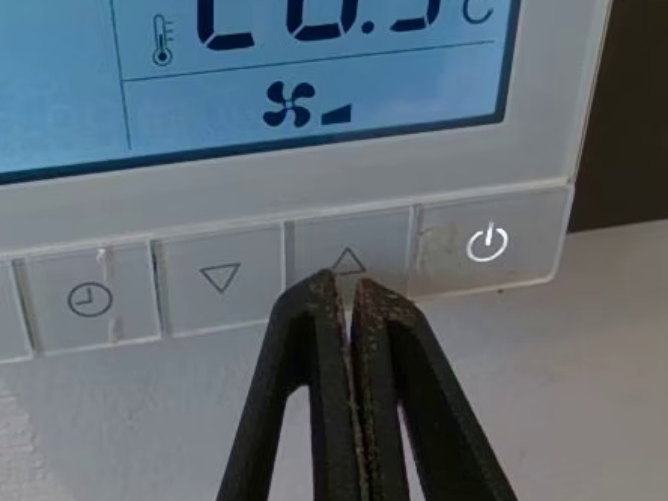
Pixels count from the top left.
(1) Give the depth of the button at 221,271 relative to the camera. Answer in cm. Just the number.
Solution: 12
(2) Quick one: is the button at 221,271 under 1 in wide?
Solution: Yep
